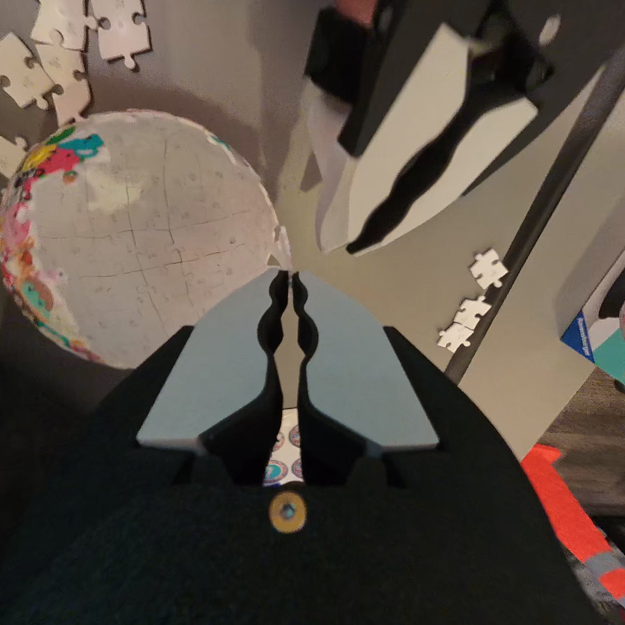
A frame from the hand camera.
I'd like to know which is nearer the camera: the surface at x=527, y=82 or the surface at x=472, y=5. surface at x=472, y=5
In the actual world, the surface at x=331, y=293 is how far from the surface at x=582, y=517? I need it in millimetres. 1913
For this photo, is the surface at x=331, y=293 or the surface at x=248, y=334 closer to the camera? surface at x=248, y=334
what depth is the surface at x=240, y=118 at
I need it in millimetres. 191
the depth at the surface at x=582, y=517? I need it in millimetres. 1412
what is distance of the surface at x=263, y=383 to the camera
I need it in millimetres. 76
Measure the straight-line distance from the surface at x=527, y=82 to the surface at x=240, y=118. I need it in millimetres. 154
